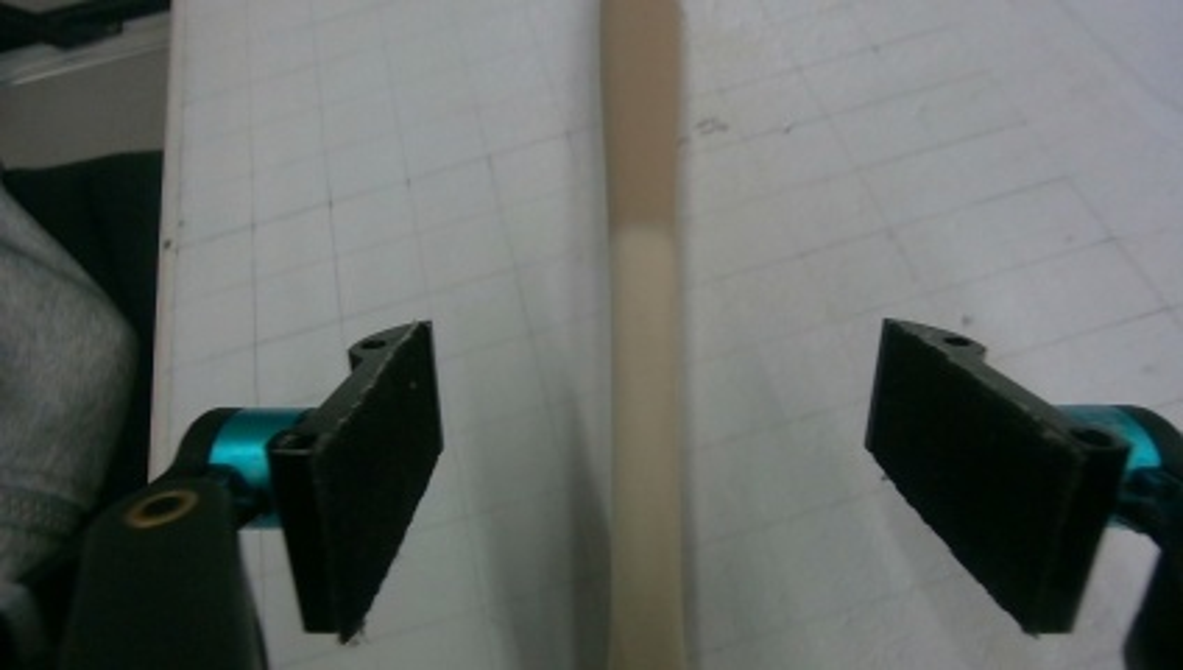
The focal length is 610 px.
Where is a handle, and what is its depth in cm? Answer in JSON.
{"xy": [643, 280], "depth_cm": 15.2}
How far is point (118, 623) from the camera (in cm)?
4.7
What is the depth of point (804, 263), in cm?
15.1
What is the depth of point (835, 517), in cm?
12.7
